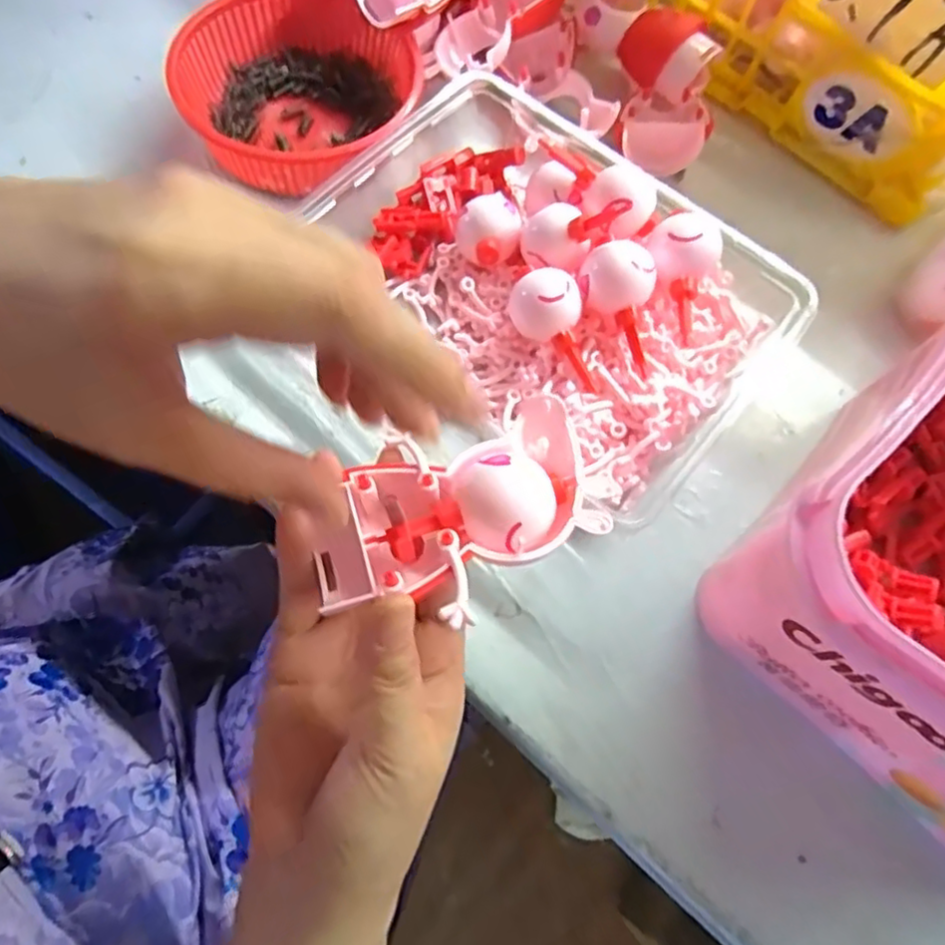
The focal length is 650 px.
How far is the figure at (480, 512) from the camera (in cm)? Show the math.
Endpoints: (319, 582), (585, 476)
Actual size ~ 10.0 cm
Size in pixels = sqrt((585 - 319)**2 + (582 - 476)**2) = 286 px
Distance = focal length * actual size / size in pixels = 650 * 10.0 / 286 = 22.7 cm
